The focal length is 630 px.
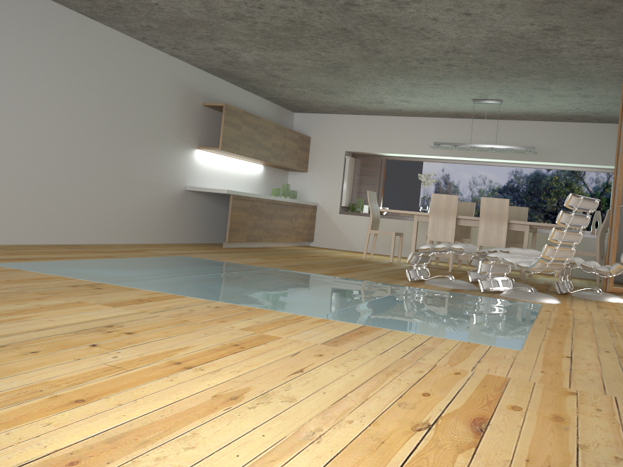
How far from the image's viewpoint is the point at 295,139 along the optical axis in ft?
36.0

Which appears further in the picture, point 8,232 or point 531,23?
point 8,232

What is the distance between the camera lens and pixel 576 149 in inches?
387

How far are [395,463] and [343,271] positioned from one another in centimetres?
521

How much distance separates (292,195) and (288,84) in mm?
2184

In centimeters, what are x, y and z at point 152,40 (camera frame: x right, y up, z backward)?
(-190, 229, -745)

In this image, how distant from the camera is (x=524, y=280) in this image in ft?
26.5

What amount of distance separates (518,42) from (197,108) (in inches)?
179

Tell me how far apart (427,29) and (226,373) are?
4681 millimetres

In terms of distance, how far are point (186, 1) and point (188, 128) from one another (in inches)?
117

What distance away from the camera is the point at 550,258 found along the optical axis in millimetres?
5434

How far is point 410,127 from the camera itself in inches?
428

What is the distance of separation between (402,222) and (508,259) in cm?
528

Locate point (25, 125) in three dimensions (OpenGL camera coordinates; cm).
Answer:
(-278, 105, -615)

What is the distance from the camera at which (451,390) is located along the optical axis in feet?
7.34

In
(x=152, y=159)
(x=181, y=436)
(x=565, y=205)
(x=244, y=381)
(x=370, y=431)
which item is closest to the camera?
(x=181, y=436)

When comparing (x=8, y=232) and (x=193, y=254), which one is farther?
(x=193, y=254)

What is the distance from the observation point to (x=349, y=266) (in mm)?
7503

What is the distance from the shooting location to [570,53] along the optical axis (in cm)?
621

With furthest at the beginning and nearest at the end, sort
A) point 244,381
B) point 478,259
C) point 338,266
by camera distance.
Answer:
point 338,266 > point 478,259 > point 244,381

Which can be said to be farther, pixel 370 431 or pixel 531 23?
pixel 531 23

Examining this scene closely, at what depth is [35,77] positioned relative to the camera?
6191 mm

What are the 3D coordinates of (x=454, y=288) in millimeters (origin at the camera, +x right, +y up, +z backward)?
(1378, -524, -6029)
